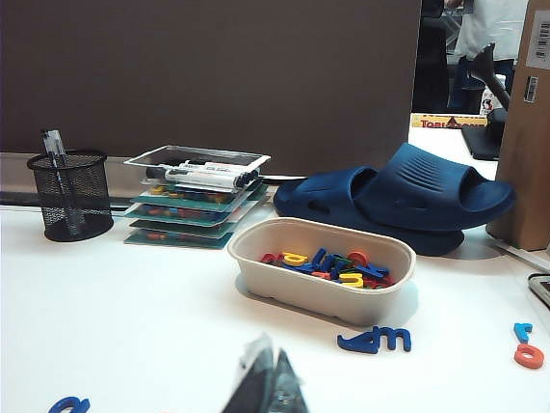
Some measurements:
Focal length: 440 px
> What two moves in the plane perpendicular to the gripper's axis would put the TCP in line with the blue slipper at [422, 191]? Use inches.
The gripper should go 5.1 in right and 7.5 in down.
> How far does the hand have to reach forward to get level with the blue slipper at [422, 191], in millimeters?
Still 382 mm.
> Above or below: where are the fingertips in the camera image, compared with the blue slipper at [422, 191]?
In the camera image, the fingertips are below the blue slipper at [422, 191].
